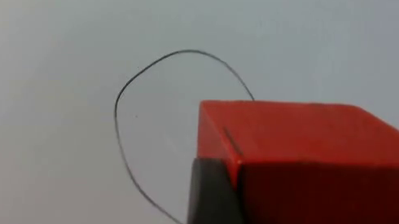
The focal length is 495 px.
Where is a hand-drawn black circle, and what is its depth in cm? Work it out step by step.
Pixel: (151, 121)
Edge pixels: (137, 188), (208, 53)
Size in pixels = sqrt((208 - 137)^2 + (188 - 53)^2) = 153 px
True size: about 11.2 cm
Distance = focal length * true size / size in pixels = 495 * 11.2 / 153 = 36.2 cm
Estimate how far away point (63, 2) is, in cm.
37.5
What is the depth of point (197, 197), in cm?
9.6
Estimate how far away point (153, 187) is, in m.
0.33
